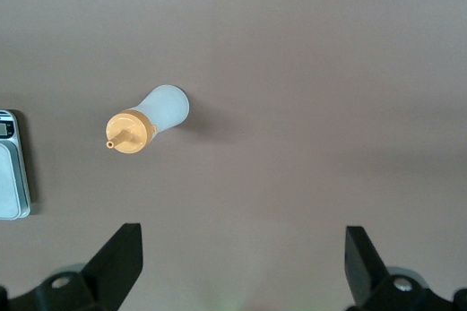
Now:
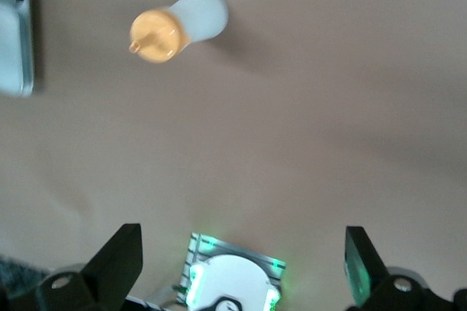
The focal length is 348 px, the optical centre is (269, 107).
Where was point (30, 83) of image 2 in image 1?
[27, 203]
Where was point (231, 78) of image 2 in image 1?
[206, 153]
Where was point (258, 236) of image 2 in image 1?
[271, 299]
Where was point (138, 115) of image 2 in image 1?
[131, 210]
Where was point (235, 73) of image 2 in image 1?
[207, 148]
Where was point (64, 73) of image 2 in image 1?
[57, 189]
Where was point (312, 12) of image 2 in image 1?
[258, 81]
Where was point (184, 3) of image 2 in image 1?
[147, 100]
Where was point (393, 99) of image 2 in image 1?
[348, 133]
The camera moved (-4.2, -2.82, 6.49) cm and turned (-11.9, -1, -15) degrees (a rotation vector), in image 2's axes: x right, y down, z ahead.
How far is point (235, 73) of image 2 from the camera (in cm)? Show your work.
Match in image 1: (207, 148)
Lens distortion: small
With the camera's turn undone = (207, 148) rotated by (11.9, 1, 15) degrees = (214, 60)
Disparity in x = 214 - 235 = -21 px
Pixels from centre = 214 - 269 = -55 px
Depth = (focal length * move right - pixels from centre * move ahead) / disparity = (348 * (-4.2) - (-55) * 6.49) / (-21) = (-1461.6 - (-356.95)) / (-21) = -1104.65 / (-21) = 52.6 cm
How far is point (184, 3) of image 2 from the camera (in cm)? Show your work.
Match in image 1: (147, 100)
Lens distortion: small
With the camera's turn undone = (147, 100) rotated by (11.9, 1, 15) degrees = (165, -5)
Disparity in x = 165 - 184 = -19 px
Pixels from centre = 165 - 269 = -104 px
Depth = (focal length * move right - pixels from centre * move ahead) / disparity = (348 * (-4.2) - (-104) * 6.49) / (-19) = (-1461.6 - (-674.96)) / (-19) = -786.64 / (-19) = 41.4 cm
